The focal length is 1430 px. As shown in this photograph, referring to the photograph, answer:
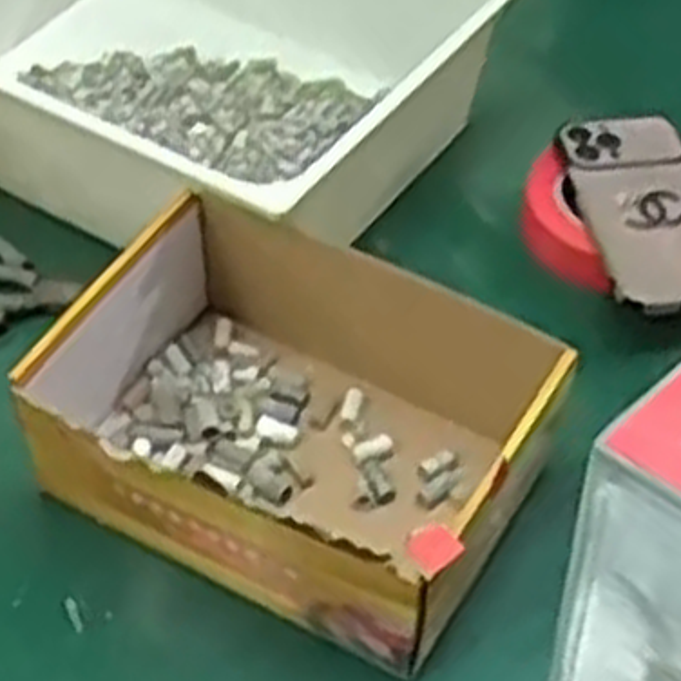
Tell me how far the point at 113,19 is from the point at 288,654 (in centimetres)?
55.0

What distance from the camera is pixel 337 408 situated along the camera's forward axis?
0.783m

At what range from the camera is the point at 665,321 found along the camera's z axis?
0.812m

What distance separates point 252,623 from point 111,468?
0.346ft

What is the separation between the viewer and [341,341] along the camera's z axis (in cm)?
80.3

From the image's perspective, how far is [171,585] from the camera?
713 millimetres

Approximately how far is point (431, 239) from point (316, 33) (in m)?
0.220

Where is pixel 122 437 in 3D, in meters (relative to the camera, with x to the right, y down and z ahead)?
(-0.117, 0.052, 0.761)

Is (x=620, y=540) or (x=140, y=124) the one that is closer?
(x=620, y=540)

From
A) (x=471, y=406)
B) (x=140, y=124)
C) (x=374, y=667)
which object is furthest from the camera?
(x=140, y=124)

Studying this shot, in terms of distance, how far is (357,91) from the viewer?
3.268ft

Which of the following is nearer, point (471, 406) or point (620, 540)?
point (620, 540)

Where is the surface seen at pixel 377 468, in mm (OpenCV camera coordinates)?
(20, 68, 763)

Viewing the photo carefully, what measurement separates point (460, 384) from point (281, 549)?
17.4 cm

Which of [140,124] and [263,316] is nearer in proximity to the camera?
[263,316]

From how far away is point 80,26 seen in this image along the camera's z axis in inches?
41.78

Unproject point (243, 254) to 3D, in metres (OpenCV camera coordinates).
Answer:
(-0.053, -0.047, 0.786)

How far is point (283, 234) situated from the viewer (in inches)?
29.83

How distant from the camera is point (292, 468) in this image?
75.9 cm

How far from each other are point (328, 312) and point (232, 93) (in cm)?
23.1

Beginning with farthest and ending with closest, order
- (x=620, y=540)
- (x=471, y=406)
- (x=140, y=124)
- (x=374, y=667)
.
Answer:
(x=140, y=124), (x=471, y=406), (x=374, y=667), (x=620, y=540)

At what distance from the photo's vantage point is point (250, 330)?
821 mm

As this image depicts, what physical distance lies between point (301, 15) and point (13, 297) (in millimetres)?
323
